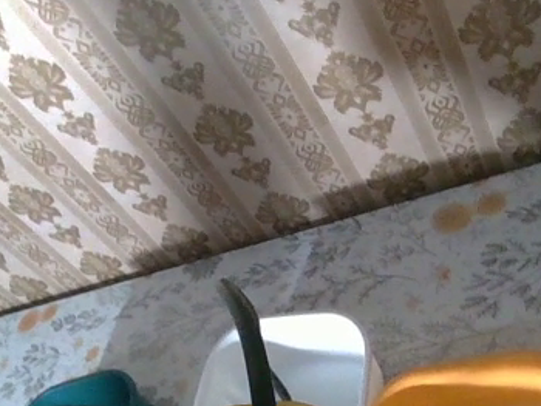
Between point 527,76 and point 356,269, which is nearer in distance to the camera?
point 527,76

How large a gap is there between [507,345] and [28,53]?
0.514 m

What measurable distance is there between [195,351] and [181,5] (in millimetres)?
367

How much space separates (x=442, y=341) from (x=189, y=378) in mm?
275

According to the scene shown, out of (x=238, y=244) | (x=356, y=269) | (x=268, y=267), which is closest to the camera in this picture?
(x=356, y=269)

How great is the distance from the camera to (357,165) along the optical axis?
2.149ft

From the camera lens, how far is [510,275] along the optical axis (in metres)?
0.544

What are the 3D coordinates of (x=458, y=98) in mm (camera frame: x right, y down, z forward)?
(180, -101, 582)

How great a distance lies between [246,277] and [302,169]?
14.5 cm

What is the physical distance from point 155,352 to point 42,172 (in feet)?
0.817

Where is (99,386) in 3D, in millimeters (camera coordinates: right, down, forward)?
(-182, 196, 637)

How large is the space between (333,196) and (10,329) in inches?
20.89

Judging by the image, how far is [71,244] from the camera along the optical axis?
0.798 m

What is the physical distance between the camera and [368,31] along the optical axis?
1.766 feet

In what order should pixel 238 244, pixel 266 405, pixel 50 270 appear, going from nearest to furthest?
pixel 266 405, pixel 238 244, pixel 50 270

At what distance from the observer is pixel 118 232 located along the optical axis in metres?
0.771

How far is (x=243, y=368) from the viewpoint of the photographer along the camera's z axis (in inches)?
23.36

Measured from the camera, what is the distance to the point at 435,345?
536 mm

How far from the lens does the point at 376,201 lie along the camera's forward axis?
69.2 centimetres

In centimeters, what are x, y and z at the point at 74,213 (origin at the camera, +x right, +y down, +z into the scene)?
(-24.6, 1.4, 75.2)

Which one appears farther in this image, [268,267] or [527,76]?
[268,267]

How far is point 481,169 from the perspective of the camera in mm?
645

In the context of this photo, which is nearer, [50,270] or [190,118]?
[190,118]
